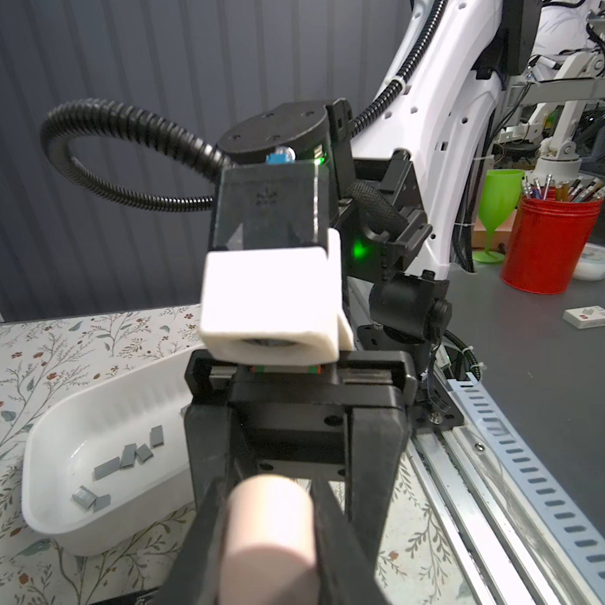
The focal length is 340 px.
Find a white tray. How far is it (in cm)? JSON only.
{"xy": [106, 417], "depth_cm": 42.1}
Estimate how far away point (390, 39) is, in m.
0.548
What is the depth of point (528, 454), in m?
0.364
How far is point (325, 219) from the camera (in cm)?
8.1
